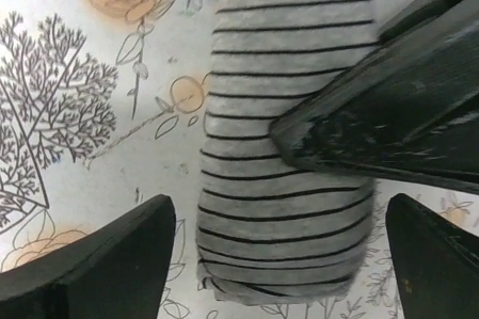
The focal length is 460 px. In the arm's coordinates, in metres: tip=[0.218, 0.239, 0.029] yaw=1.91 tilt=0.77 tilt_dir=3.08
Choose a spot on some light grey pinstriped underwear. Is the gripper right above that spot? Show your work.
Light grey pinstriped underwear: pixel (262, 191)
Where the gripper would land: (279, 204)
Error right in the image: about -0.008 m
Error up in the image: about 0.007 m
Image right, in the arm's axes = (cos(yaw), sin(yaw)) = (cos(1.91), sin(1.91)) = (-0.333, 0.943)
Image up, in the arm's axes = (-sin(yaw), cos(yaw)) = (-0.943, -0.333)
Move = error right * image right + error up * image up = -0.008 * (-0.333, 0.943) + 0.007 * (-0.943, -0.333) = (-0.004, -0.010) m
Goal = tip + move = (0.218, 0.239) + (-0.004, -0.010) = (0.214, 0.229) m
Distance to move = sqrt((-0.004)^2 + (-0.010)^2) = 0.011 m
Lined up (within 0.02 m)? 0.011 < 0.02, so yes
